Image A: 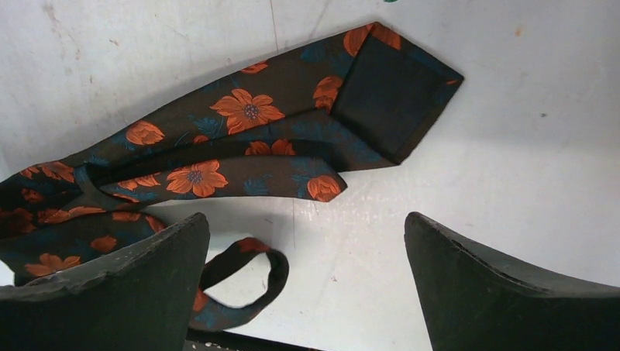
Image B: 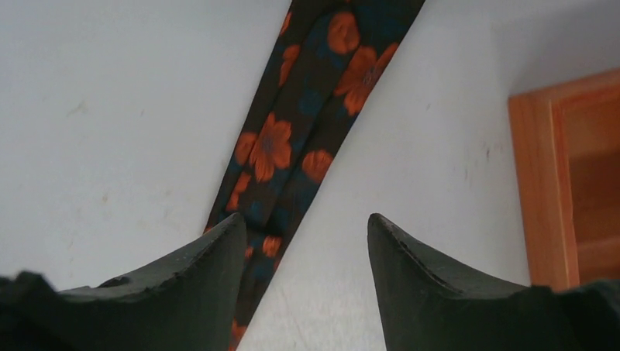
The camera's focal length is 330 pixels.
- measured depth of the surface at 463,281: 73 millimeters
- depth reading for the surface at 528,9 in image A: 160 millimeters
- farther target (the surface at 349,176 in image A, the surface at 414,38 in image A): the surface at 349,176 in image A
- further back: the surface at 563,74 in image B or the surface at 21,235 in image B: the surface at 21,235 in image B
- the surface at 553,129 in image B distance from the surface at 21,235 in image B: 403 millimeters
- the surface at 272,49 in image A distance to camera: 200 millimeters
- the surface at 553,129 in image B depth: 182 millimeters
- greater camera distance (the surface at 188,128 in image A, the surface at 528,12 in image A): the surface at 188,128 in image A
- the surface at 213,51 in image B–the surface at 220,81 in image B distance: 21 millimeters
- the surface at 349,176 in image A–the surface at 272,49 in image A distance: 90 millimeters
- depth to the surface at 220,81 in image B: 237 millimeters
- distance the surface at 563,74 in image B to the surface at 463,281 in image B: 216 millimeters
